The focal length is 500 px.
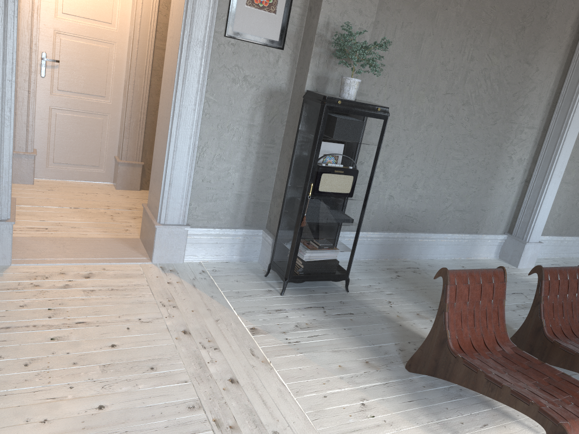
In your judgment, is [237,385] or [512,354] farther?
[512,354]

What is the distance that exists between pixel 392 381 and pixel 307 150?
160 centimetres

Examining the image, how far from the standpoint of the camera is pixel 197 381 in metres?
2.56

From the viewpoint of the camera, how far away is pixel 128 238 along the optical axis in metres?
4.07

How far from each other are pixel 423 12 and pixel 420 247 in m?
2.22

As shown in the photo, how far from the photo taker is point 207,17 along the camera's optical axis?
3.34 metres

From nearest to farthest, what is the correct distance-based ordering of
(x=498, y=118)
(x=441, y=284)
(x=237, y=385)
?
(x=237, y=385) < (x=441, y=284) < (x=498, y=118)

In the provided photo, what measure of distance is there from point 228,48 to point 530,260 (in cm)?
403

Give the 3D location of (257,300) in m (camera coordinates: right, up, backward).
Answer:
(-0.38, -0.59, -3.53)

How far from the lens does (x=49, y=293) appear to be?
306 centimetres

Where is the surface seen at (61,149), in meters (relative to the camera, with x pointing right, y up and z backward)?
(-2.51, 0.68, -5.03)

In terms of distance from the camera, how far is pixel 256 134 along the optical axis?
3.82 m

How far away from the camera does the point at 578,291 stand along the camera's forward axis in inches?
135

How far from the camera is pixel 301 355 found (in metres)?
2.99

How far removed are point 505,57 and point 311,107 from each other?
2.37 meters

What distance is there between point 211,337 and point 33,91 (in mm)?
3156

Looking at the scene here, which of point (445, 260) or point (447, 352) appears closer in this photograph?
point (447, 352)

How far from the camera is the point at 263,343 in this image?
302cm

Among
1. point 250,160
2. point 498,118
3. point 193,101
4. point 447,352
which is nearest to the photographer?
point 447,352

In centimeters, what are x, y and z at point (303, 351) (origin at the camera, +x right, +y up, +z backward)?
(-5, -81, -304)

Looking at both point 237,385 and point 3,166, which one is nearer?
point 237,385

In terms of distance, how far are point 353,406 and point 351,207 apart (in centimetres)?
153

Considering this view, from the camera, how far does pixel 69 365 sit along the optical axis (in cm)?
247
